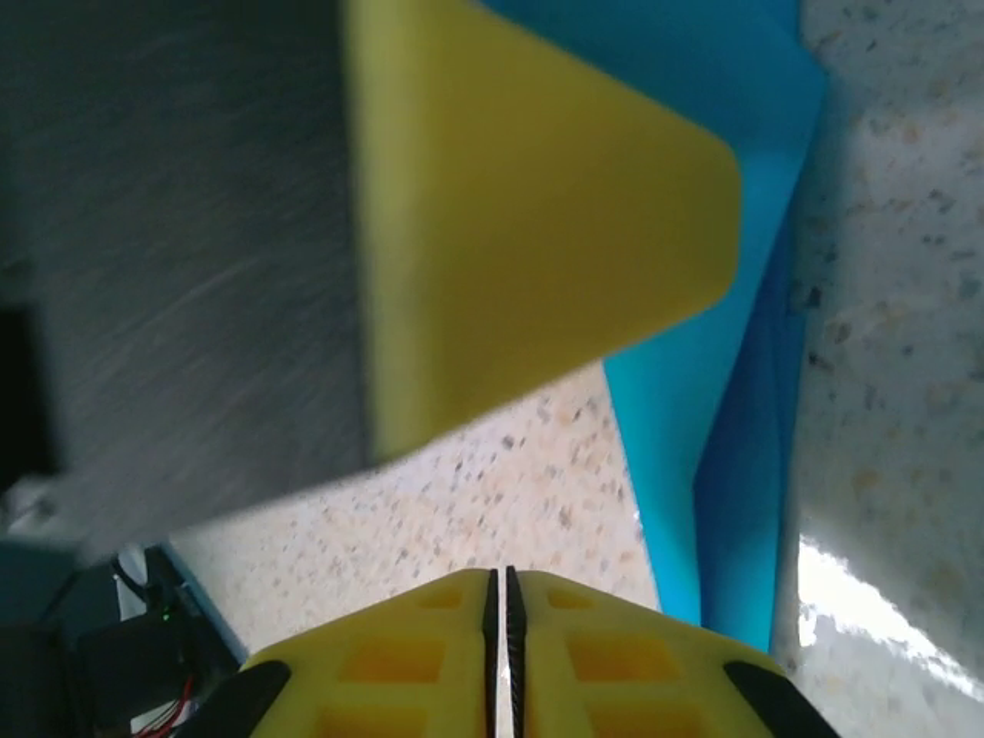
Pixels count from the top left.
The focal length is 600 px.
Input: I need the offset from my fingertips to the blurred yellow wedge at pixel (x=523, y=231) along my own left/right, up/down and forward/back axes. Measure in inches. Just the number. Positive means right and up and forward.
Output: (0.0, 2.4, -0.8)
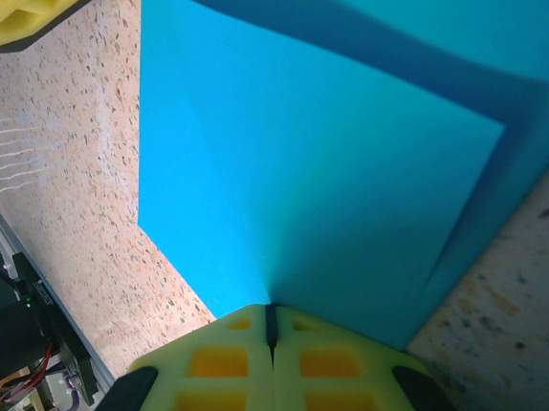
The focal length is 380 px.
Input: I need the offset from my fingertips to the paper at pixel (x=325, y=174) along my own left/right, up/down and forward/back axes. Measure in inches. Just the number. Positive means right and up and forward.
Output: (0.3, 1.8, -0.3)
